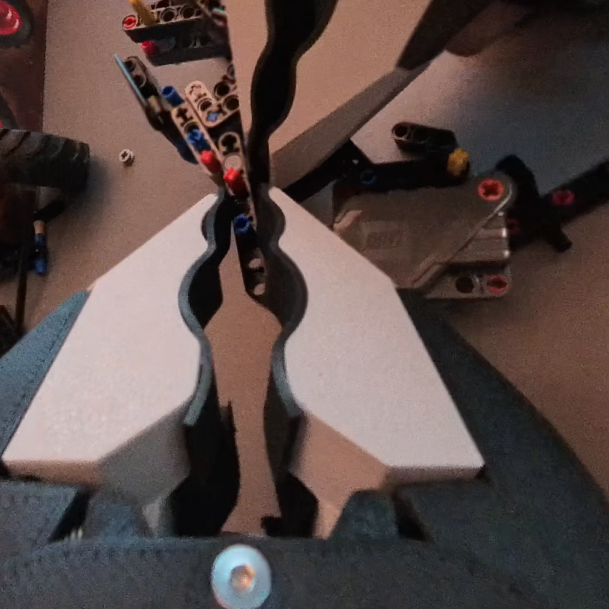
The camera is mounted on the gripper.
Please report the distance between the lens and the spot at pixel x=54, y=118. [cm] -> roughly 27.4 centimetres
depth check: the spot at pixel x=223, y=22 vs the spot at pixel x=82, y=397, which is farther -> the spot at pixel x=223, y=22
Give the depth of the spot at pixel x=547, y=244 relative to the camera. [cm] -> roughly 15.8 centimetres
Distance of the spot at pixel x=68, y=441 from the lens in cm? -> roughly 6.6 centimetres
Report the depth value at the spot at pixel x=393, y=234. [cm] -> roughly 14.5 centimetres
